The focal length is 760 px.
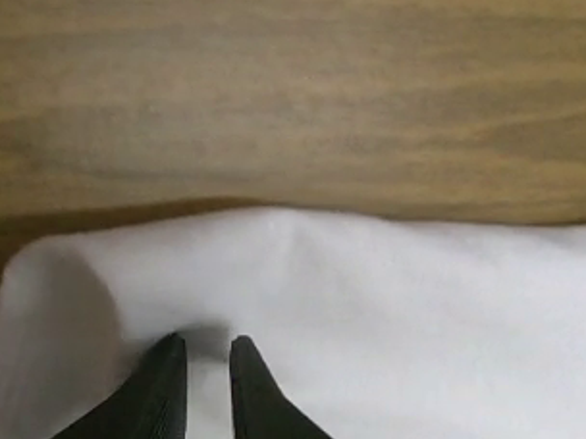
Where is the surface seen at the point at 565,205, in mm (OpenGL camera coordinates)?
(72, 4, -207)

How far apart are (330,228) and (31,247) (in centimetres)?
6.2

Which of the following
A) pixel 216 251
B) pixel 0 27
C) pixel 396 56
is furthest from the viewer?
pixel 396 56

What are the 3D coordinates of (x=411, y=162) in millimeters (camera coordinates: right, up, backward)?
(27, 13, -179)

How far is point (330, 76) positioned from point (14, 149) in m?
0.07

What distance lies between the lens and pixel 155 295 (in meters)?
0.15

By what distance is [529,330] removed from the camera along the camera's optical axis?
199mm

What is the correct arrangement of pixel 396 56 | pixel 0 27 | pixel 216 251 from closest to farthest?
pixel 0 27 → pixel 216 251 → pixel 396 56

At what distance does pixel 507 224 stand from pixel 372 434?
6.4cm

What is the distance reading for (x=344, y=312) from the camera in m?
0.17

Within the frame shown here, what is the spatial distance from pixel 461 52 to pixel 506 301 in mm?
62

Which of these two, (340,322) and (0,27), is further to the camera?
(340,322)

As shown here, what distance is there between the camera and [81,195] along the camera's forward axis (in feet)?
0.46

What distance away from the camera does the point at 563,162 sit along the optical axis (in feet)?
0.67

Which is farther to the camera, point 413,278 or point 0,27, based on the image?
point 413,278

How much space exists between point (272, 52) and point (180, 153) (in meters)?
0.03

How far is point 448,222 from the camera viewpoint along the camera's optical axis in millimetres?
185

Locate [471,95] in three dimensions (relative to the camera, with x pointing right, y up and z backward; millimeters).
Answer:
(42, 29, -183)

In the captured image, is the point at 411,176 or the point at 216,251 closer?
the point at 216,251

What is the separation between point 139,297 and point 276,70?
54mm

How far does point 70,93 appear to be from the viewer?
0.449ft

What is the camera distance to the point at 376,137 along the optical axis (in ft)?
0.57

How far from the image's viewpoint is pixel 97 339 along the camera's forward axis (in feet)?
0.47
